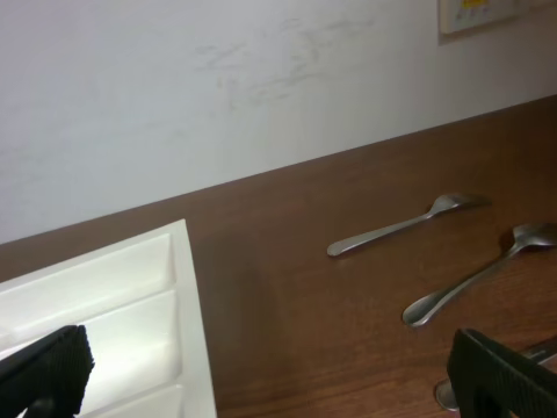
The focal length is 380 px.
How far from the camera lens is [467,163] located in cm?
50.3

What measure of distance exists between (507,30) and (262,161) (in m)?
0.420

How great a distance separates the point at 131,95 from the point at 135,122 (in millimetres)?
40

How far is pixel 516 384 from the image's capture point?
71 mm

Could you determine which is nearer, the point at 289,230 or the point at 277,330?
the point at 277,330

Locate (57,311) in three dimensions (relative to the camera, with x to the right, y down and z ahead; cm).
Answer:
(-24.2, 11.3, 40.3)

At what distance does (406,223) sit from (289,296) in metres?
0.157

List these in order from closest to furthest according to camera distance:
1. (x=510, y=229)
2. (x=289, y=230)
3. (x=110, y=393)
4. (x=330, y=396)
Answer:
(x=330, y=396) → (x=110, y=393) → (x=510, y=229) → (x=289, y=230)

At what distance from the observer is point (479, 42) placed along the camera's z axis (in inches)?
22.64

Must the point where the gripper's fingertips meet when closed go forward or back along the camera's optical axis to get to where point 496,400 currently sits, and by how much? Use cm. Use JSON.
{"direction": "back", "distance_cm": 1.7}

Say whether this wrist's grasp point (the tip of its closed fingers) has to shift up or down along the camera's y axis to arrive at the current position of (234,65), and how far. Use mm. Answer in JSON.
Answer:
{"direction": "up", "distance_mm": 243}

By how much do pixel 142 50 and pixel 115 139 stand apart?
0.462 ft

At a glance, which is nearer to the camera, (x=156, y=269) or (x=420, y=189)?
(x=156, y=269)

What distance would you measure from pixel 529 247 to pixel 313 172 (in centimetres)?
30.8

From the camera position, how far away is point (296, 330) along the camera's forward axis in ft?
1.056

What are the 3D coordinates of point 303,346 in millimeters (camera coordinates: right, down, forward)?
(20, 111, 306)

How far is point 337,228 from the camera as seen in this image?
1.441 feet

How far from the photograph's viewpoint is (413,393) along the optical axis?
0.835 ft

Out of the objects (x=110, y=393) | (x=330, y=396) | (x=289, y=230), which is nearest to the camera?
(x=330, y=396)

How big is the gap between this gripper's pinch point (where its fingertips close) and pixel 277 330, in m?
0.242

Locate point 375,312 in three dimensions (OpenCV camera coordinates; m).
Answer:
(0.081, 0.087, 0.320)

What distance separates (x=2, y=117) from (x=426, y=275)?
0.601 m

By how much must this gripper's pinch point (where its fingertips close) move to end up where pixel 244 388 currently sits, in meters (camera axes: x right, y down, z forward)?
(-0.023, 0.102, 0.190)

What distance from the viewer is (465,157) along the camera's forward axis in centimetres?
51.7

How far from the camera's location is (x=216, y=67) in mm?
541

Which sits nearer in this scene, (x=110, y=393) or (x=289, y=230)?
(x=110, y=393)

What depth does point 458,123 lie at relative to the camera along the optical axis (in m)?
0.617
